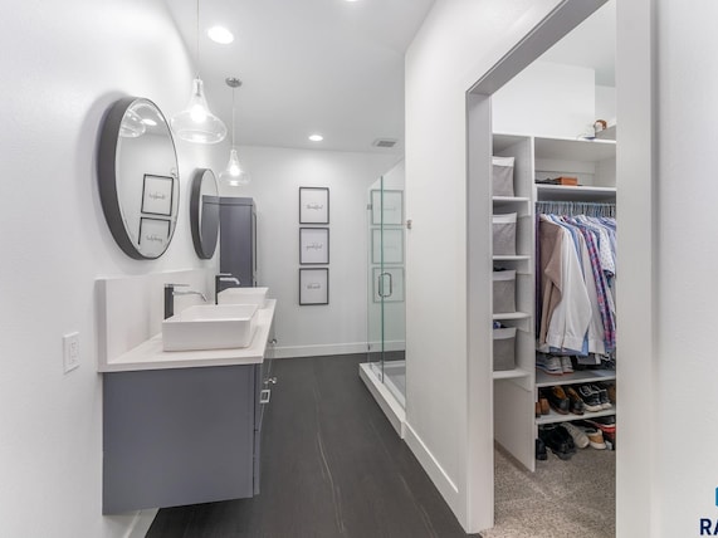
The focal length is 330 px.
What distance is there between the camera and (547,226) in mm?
2070

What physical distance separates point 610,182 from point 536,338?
1.37 meters

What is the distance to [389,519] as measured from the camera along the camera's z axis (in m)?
1.64

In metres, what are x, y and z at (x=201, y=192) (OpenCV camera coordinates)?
(-1.24, -0.60, 2.62)

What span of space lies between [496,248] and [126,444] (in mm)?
2064

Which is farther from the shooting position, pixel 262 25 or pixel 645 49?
pixel 262 25

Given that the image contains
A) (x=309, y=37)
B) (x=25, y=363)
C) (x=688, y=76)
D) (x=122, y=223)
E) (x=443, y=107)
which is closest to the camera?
(x=688, y=76)

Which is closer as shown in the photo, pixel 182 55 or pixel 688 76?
pixel 688 76

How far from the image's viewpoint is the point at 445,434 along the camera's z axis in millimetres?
1821

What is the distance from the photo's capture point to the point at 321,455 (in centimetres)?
217

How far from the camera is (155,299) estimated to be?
5.82 ft

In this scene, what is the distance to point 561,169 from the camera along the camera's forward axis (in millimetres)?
2540

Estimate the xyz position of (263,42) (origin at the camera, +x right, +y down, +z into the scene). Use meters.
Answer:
(-0.64, -1.51, 2.21)

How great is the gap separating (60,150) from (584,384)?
3.01 metres

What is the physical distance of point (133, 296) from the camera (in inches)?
59.6

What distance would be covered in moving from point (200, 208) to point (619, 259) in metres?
2.64

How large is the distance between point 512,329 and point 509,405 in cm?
51

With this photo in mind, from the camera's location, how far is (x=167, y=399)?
4.39 feet

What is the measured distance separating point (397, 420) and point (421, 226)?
1.44m

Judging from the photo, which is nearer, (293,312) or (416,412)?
(416,412)

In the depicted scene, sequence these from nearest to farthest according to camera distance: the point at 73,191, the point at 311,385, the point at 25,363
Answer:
the point at 25,363 < the point at 73,191 < the point at 311,385

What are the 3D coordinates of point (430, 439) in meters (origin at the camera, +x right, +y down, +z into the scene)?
(0.43, 1.02, 2.01)

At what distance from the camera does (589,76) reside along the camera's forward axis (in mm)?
2447
